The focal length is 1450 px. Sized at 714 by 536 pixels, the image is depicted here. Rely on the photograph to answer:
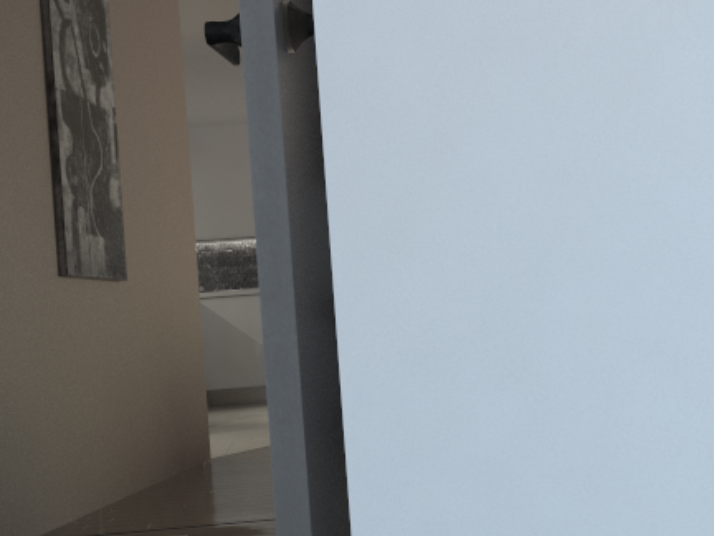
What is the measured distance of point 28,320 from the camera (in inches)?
192

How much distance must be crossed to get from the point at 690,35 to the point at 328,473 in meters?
0.92

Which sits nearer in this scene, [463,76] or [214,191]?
[463,76]

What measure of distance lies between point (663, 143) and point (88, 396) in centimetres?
459

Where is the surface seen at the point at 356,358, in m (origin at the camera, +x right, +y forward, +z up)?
(0.00, 1.06, -0.07)

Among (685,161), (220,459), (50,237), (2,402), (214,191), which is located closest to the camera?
(685,161)

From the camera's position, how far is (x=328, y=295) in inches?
75.5

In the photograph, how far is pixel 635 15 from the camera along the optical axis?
1.04m

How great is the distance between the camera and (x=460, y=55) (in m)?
1.06

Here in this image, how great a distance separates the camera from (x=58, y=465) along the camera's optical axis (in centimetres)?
505

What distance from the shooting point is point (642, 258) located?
104cm

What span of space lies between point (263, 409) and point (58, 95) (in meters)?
6.67

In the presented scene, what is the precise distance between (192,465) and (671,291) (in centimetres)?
604

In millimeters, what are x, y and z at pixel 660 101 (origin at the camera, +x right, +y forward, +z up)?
(220, 1040, 120)

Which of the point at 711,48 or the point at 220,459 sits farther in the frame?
the point at 220,459

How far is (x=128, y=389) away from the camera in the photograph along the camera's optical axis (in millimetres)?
5956

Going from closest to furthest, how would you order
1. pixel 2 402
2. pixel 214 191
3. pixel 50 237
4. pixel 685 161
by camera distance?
pixel 685 161 < pixel 2 402 < pixel 50 237 < pixel 214 191

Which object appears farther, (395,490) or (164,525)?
(164,525)

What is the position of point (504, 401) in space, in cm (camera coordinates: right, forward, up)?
(11, 105, -10)

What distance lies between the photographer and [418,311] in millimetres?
1056

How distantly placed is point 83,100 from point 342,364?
4.67 metres

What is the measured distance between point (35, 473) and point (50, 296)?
2.09 feet

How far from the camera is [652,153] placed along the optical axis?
3.41 ft
